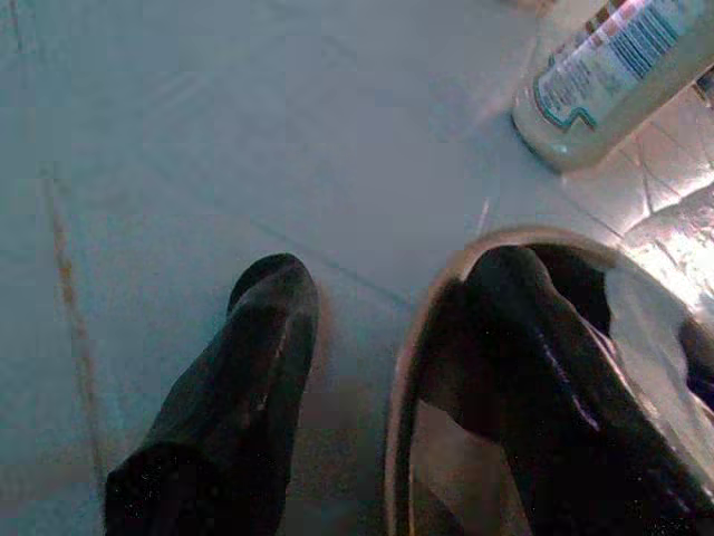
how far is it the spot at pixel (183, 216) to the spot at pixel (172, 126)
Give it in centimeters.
3.0 centimeters.
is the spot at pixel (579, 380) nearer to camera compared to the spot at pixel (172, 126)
Yes.
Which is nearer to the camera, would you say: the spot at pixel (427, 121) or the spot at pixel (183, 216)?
The spot at pixel (183, 216).
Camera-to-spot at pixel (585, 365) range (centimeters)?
6.3 centimeters.
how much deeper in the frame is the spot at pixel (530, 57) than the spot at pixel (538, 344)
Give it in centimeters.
20.6 centimeters.
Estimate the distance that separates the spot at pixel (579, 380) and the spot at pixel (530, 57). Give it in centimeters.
26.6 centimeters.
